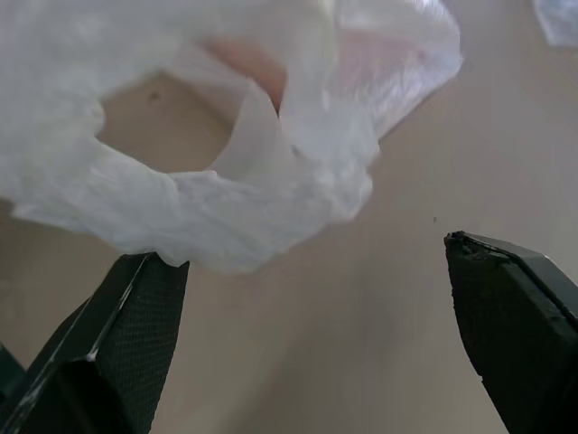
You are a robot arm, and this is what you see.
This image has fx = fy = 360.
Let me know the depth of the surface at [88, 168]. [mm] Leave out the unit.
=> 75
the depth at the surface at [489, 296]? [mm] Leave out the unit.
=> 77
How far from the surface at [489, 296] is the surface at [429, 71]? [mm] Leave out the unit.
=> 219
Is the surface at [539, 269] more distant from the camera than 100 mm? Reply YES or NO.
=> NO
